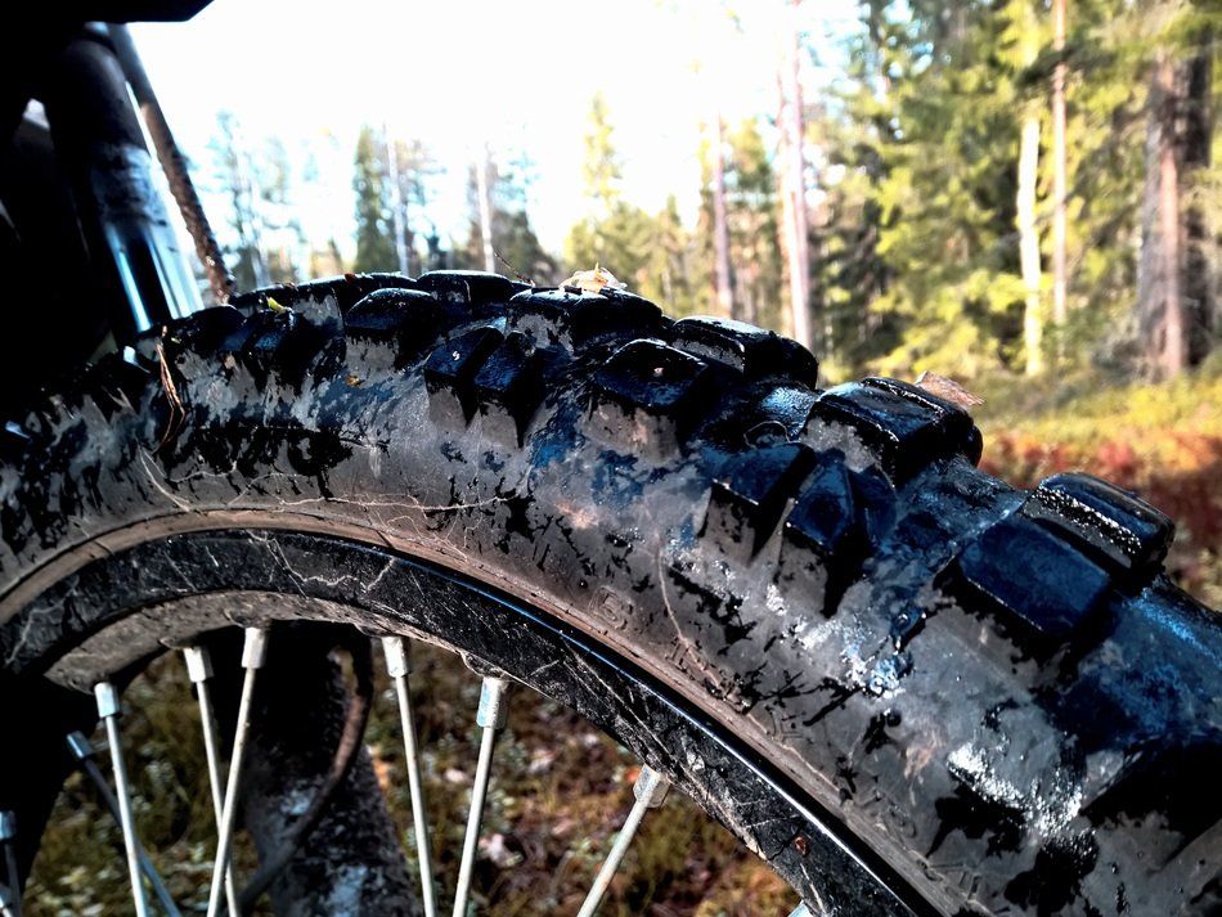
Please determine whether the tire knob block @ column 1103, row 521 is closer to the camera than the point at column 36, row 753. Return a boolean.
true
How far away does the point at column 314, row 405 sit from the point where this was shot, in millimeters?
about 224 mm
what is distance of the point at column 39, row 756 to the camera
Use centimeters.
about 25.4 cm
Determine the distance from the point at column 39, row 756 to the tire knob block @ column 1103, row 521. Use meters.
about 0.248 m
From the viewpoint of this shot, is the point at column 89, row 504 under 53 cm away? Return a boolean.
true
